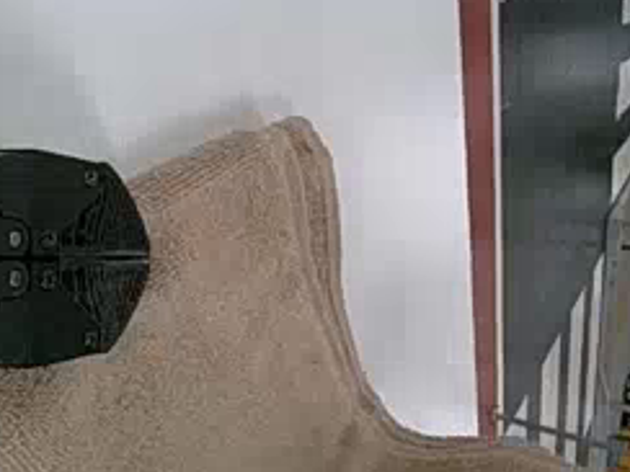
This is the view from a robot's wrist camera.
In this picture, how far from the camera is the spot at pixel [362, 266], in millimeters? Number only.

358

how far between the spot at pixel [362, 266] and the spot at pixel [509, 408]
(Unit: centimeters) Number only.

353.3

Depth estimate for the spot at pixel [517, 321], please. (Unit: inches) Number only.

136.2

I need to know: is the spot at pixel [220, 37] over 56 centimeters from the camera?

nope

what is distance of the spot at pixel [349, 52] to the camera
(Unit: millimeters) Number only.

324

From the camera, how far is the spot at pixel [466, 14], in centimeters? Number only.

242.1

